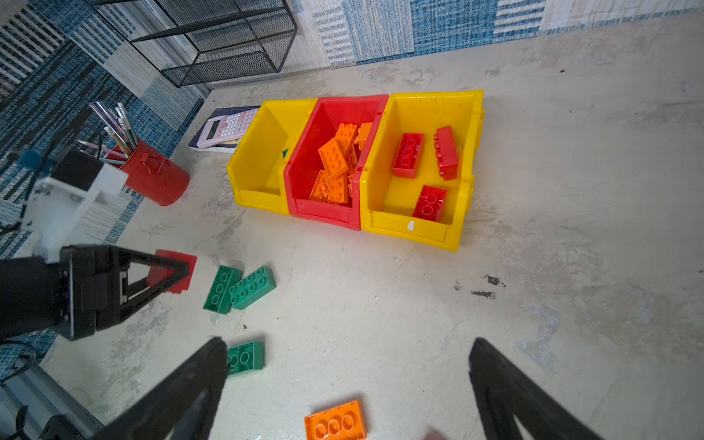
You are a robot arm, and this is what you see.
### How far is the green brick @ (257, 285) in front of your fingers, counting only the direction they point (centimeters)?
22.0 centimeters.

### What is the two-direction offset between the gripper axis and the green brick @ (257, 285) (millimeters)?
128 millimeters left, 157 millimeters down.

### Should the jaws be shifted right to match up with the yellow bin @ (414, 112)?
Yes.

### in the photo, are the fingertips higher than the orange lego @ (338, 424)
Yes.

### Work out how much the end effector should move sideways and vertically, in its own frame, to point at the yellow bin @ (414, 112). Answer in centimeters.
9.7 centimeters right, 5.4 centimeters up.

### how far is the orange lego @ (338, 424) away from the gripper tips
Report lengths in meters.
0.225 meters.

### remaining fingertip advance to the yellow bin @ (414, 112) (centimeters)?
30.9 centimeters.

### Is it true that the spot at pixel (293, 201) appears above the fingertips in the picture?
Yes.

